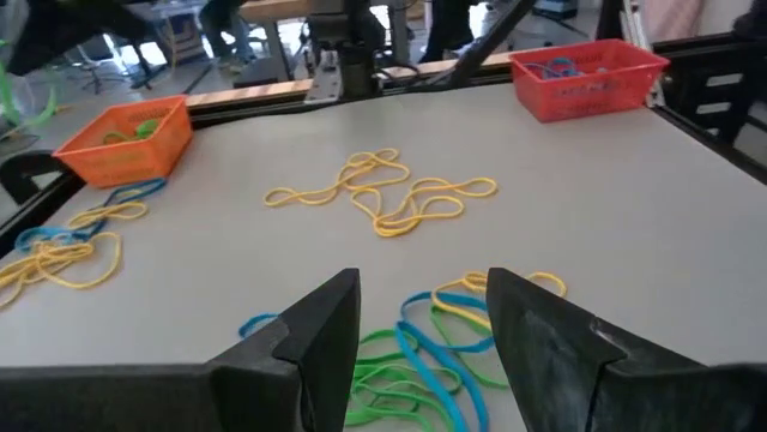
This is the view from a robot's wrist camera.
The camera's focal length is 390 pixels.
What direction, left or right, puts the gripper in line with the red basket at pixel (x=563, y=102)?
right

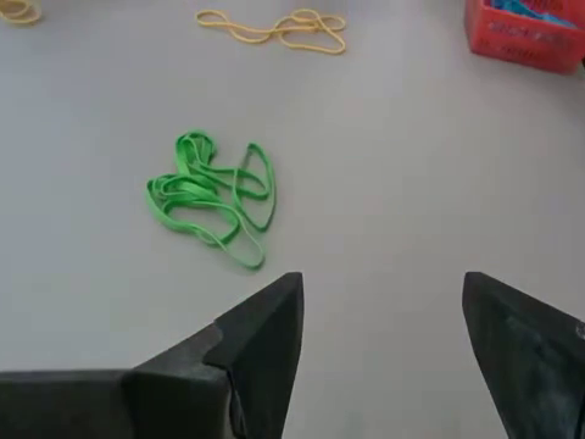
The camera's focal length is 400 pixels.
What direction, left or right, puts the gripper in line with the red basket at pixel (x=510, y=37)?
right

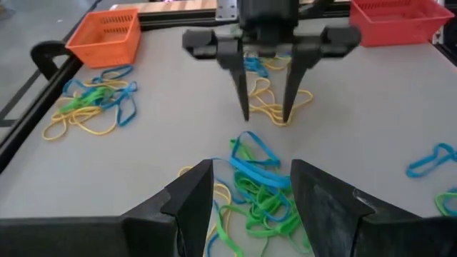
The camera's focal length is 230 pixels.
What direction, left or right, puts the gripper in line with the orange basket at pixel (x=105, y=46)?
left

